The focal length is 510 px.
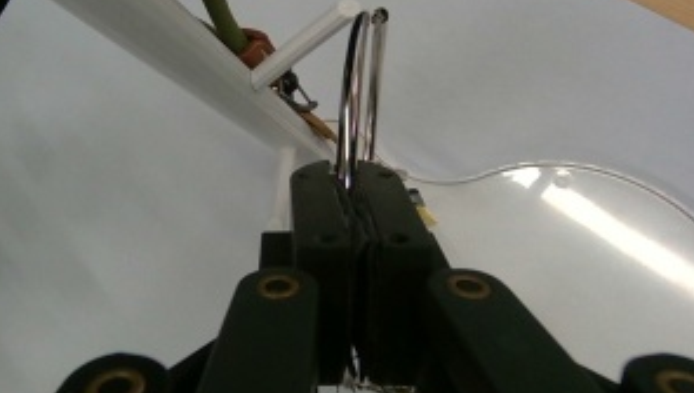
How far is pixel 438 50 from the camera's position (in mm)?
305

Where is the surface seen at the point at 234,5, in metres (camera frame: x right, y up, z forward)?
(-0.080, 0.134, 0.348)

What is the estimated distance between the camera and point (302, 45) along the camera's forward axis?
6.02 inches

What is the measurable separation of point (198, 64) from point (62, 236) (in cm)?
27.5

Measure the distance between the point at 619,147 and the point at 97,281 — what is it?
0.33m

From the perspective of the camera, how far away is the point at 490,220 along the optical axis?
0.28 meters

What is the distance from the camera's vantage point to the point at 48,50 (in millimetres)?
389

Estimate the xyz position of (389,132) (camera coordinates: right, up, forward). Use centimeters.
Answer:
(2.4, 3.8, 30.5)

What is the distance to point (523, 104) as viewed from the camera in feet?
0.94

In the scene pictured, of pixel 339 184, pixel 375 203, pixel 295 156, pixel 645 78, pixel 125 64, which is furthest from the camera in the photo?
pixel 125 64

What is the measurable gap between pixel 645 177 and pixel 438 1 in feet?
0.49

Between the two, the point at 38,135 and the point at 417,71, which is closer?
the point at 417,71

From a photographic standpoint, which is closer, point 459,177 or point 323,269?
point 323,269

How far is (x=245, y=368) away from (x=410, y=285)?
0.107 feet

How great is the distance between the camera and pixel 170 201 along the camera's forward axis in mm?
338

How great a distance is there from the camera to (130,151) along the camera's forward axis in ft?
1.16

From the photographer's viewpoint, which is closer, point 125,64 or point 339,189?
point 339,189

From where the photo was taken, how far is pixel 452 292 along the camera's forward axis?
73 mm

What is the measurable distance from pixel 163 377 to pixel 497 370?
0.04 metres

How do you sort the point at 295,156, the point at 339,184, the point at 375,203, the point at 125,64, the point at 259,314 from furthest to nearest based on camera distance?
1. the point at 125,64
2. the point at 295,156
3. the point at 339,184
4. the point at 375,203
5. the point at 259,314

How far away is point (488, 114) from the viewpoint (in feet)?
0.96

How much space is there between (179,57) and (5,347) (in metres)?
0.33

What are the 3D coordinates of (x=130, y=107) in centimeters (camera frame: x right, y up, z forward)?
(-15.9, 6.6, 35.9)
